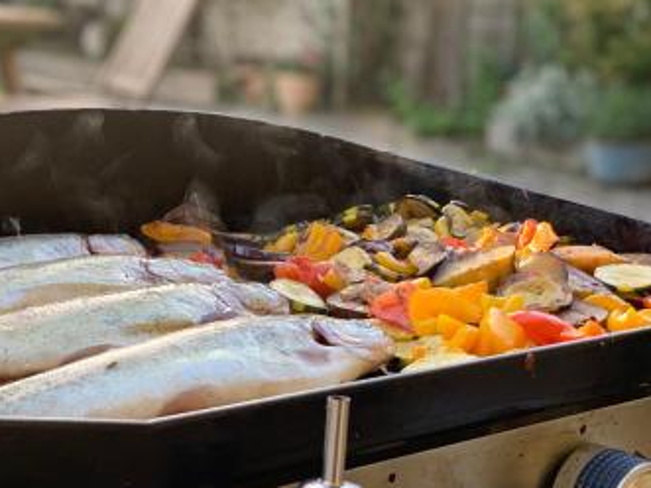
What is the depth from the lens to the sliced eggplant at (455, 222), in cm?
227.9
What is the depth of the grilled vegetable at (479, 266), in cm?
200.0
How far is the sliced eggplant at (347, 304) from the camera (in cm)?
190.6
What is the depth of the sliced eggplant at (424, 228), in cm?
222.3
